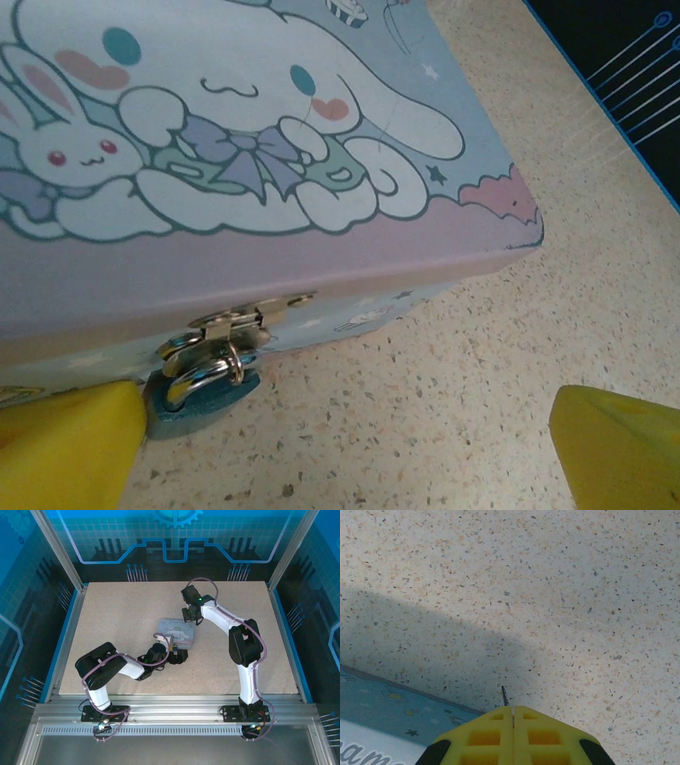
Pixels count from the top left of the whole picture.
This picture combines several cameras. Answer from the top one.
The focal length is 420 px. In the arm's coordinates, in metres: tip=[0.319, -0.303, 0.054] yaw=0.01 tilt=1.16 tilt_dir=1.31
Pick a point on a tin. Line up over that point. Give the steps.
Tin: at (320, 264)
Where the gripper would land: (271, 437)
Offset right in the image ≈ -0.024 m (measured in the arm's xy plane; from this camera angle, the point appears right of the landing spot)
Offset up in the image ≈ 0.011 m
Image right, in the arm's axes = (cos(yaw), sin(yaw)) = (cos(0.01), sin(0.01)) = (1.000, 0.010)
Image up, in the arm's axes = (-sin(yaw), cos(yaw)) = (-0.010, 1.000)
Move = offset right × image right + offset up × image up = -0.024 × (1.000, 0.010) + 0.011 × (-0.010, 1.000) = (-0.024, 0.011) m
Target = tip + move = (0.319, -0.303) + (-0.024, 0.011) = (0.295, -0.292) m
Distance to move = √((-0.024)² + 0.011²) = 0.026 m
Lined up to begin with (within 0.02 m)? 0.026 ≥ 0.02, so no
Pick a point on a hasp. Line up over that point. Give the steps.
Hasp: at (238, 319)
Where the gripper would land: (271, 437)
Offset right in the image ≈ -0.032 m
Offset up in the image ≈ 0.005 m
Image right, in the arm's axes = (cos(yaw), sin(yaw)) = (cos(0.01), sin(0.01)) = (1.000, 0.010)
Image up, in the arm's axes = (-sin(yaw), cos(yaw)) = (-0.010, 1.000)
Move = offset right × image right + offset up × image up = -0.032 × (1.000, 0.010) + 0.005 × (-0.010, 1.000) = (-0.032, 0.005) m
Target = tip + move = (0.319, -0.303) + (-0.032, 0.005) = (0.287, -0.298) m
Distance to move = √((-0.032)² + 0.005²) = 0.032 m
Lined up to begin with (within 0.02 m)? 0.032 ≥ 0.02, so no
